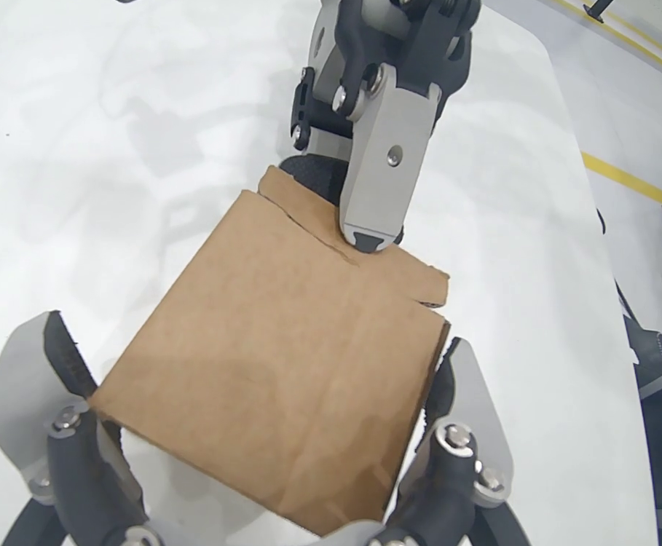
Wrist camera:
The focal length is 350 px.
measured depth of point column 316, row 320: 0.103 m
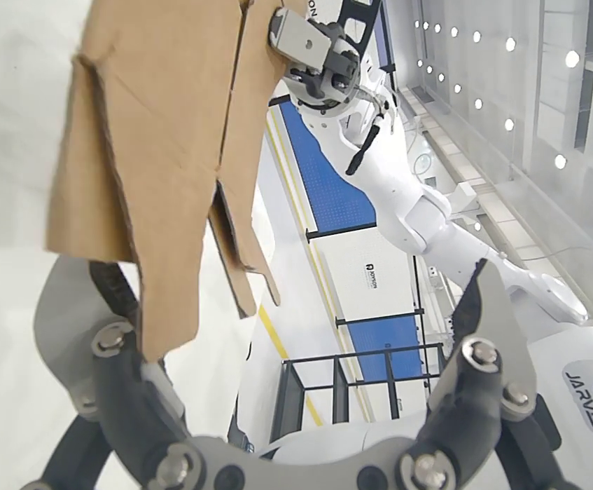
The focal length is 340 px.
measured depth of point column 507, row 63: 4.891 m
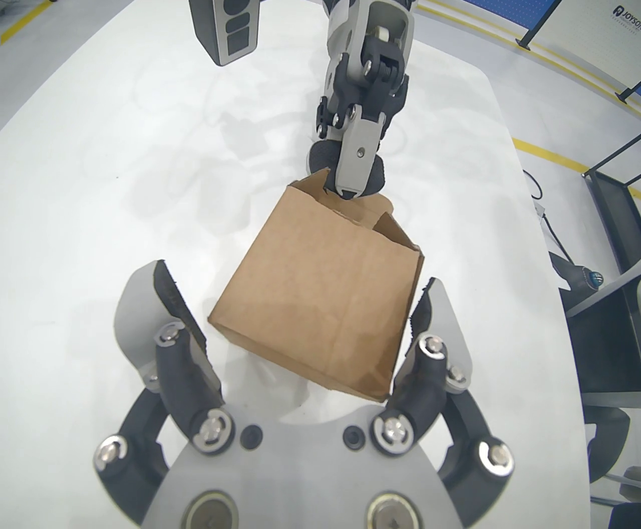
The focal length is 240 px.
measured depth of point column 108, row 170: 0.196 m
